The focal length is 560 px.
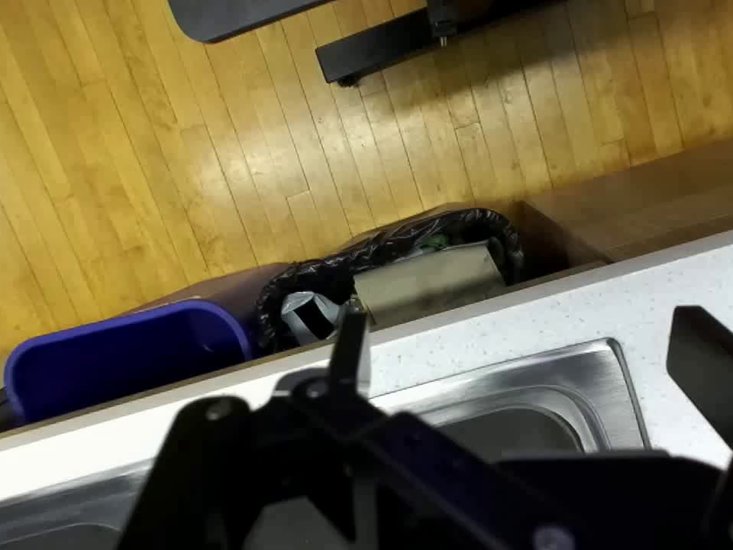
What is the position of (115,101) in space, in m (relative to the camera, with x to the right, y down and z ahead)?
(-0.485, -0.338, 1.138)

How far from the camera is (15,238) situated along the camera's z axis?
121.7 centimetres

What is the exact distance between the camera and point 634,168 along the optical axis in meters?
1.014

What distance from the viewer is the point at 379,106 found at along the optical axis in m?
1.095

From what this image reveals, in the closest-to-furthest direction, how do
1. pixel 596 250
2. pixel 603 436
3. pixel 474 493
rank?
pixel 474 493, pixel 603 436, pixel 596 250

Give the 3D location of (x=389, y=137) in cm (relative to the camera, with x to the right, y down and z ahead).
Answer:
(4.7, -27.0, 110.5)

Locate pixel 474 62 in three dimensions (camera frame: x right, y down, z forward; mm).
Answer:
(208, -408, 1060)

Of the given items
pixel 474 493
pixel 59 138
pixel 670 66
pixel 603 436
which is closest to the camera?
pixel 474 493

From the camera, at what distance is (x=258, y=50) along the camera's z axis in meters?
1.094

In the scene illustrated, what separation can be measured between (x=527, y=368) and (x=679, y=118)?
86.3 cm

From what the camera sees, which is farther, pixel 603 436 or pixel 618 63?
pixel 618 63

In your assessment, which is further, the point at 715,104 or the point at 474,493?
the point at 715,104

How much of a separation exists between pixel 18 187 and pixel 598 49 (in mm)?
1174

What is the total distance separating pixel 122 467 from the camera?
0.528 metres

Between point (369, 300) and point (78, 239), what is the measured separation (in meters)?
0.725

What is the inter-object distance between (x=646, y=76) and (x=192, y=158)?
2.940 feet

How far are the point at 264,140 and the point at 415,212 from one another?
331 mm

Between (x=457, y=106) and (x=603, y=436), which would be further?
(x=457, y=106)

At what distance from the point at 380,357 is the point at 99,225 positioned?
0.961m

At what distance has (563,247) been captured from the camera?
2.327 feet

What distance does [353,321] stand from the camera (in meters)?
0.150

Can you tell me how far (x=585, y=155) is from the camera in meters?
1.067

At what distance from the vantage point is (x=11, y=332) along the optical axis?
1264 millimetres
